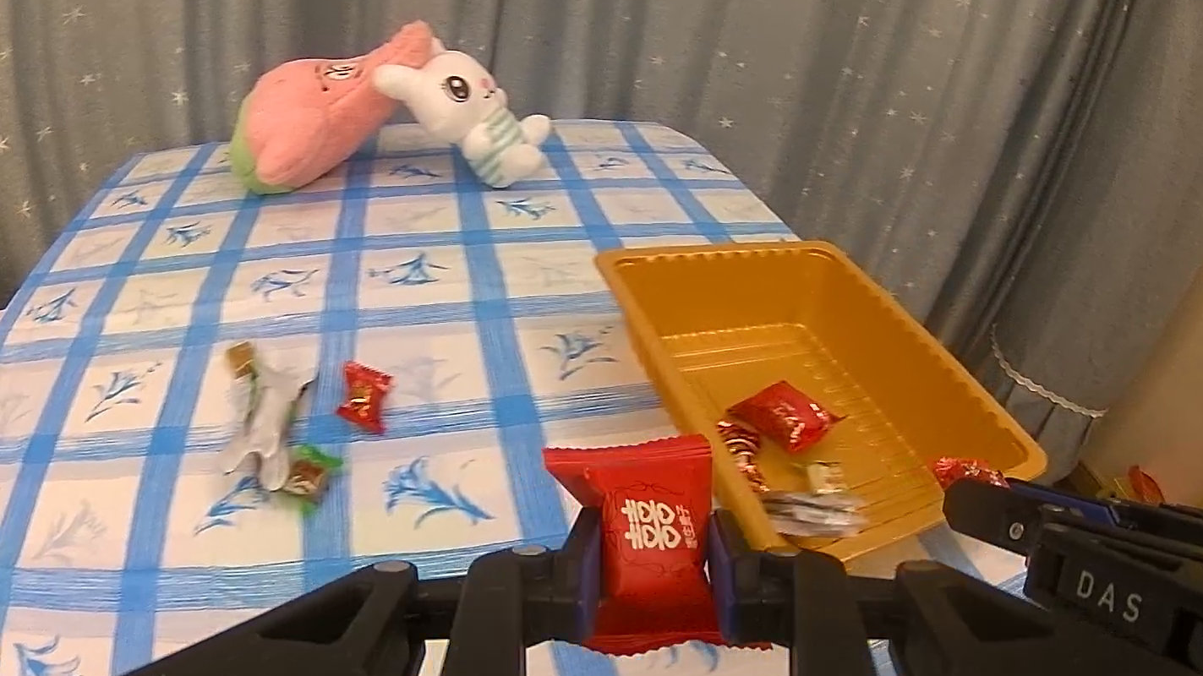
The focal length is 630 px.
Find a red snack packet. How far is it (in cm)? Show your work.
Pixel: (782, 412)
Opposite edges: (754, 395), (821, 438)
Span in the image = sqrt((821 - 754)^2 + (438 - 395)^2) = 80 px
Physical span: about 5.1 cm
Distance = focal length * physical span / span in the image = 630 * 5.1 / 80 = 40.2 cm
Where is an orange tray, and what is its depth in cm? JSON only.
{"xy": [720, 321], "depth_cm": 49.0}
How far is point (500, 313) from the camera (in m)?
0.46
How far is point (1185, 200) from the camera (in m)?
0.88
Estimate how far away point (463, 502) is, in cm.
33.0
